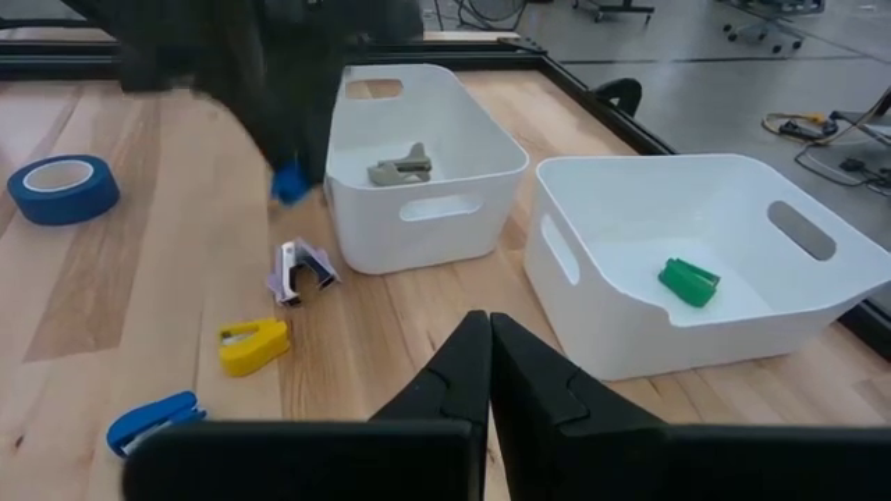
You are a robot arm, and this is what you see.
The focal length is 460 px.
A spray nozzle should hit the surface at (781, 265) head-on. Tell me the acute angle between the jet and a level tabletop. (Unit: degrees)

8

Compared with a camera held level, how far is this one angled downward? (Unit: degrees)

41

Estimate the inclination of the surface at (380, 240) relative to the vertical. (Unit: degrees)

5

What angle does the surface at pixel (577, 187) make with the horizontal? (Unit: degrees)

87

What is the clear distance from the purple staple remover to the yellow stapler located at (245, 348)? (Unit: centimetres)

2.6

